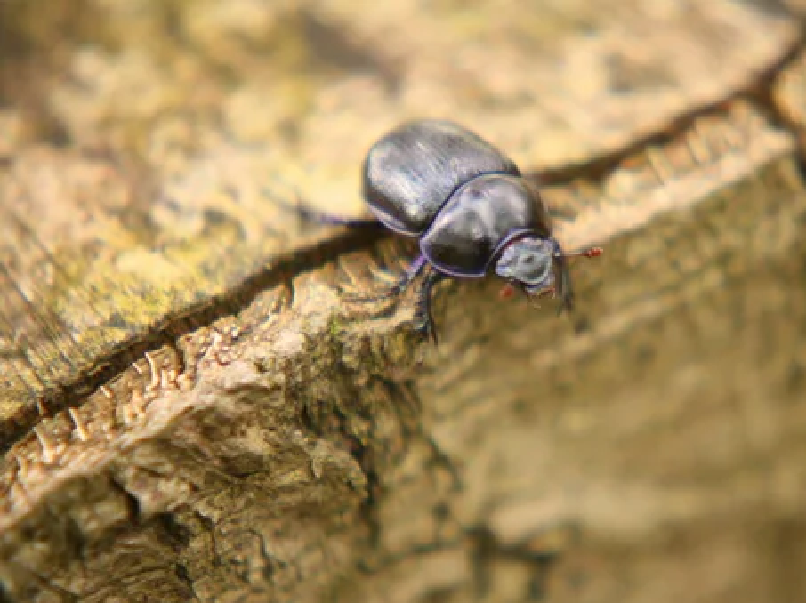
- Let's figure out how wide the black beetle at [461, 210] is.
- 1.1 cm
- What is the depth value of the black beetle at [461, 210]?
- 8.1 cm
